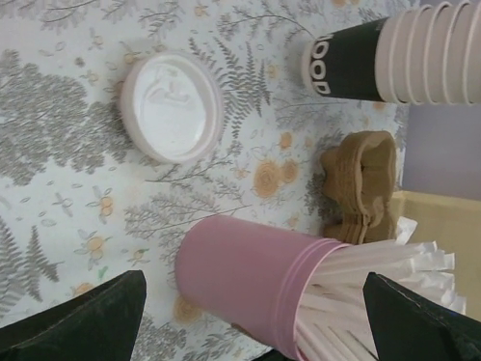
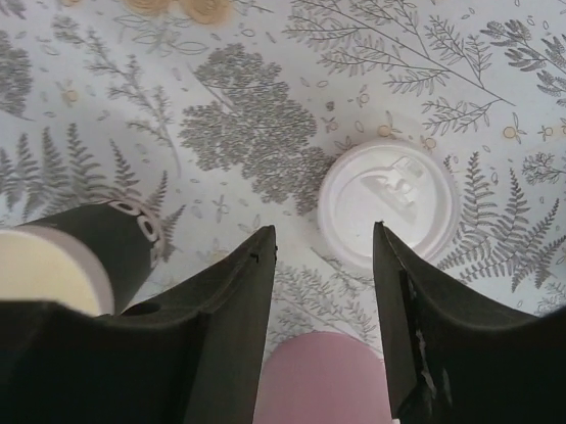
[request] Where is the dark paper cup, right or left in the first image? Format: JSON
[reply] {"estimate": "right"}
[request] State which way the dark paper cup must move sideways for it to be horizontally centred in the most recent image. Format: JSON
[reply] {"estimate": "right"}
